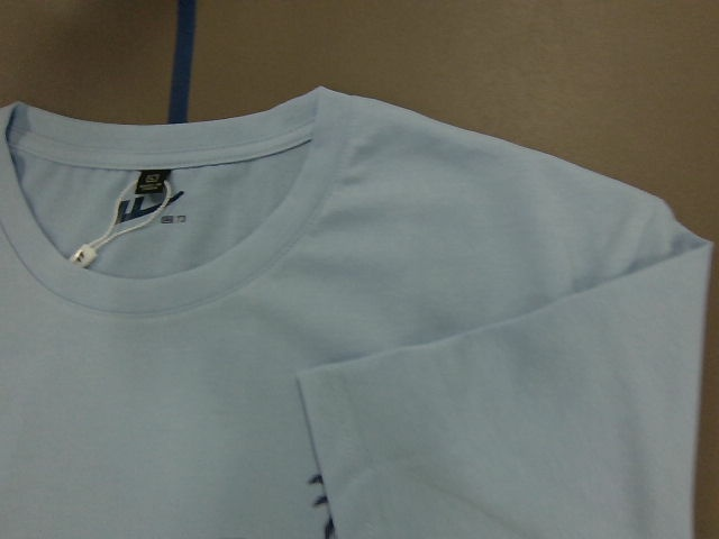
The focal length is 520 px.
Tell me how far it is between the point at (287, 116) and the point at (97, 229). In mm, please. 109
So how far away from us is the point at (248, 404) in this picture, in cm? 22.9
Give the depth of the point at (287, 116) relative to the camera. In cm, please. 25.9
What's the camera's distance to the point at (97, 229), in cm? 25.6
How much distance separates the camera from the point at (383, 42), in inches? 10.4
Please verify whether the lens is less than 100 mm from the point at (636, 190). nope
